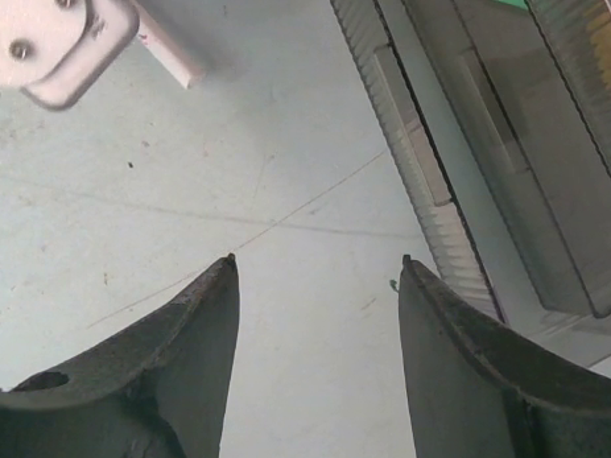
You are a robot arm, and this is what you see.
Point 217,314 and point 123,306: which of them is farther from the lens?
It's point 123,306.
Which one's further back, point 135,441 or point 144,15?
That's point 144,15.
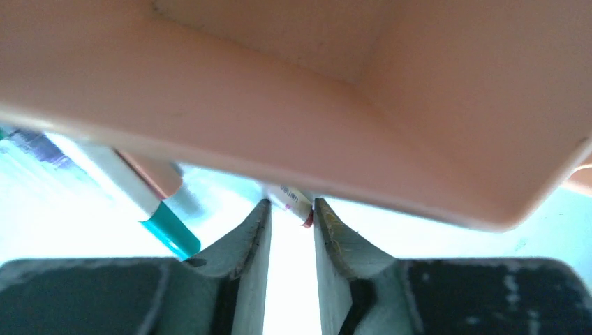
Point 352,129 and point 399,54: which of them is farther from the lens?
It's point 399,54.
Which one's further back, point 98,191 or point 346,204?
That's point 346,204.
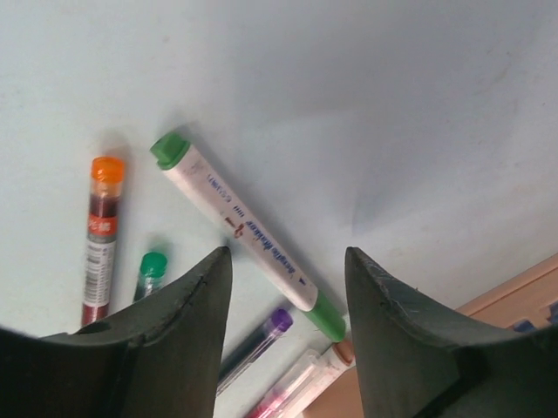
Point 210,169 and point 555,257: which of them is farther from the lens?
It's point 555,257.
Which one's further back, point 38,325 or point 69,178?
That's point 38,325.
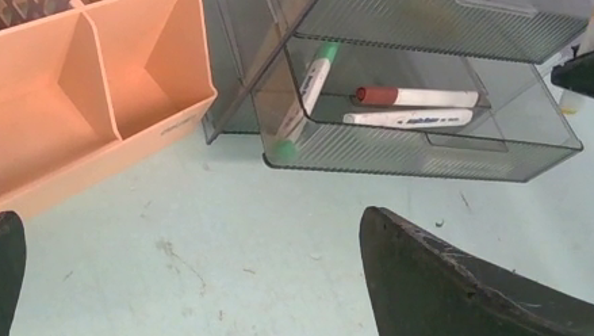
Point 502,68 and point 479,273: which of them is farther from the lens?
It's point 502,68.
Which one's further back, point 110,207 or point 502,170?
That's point 502,170.
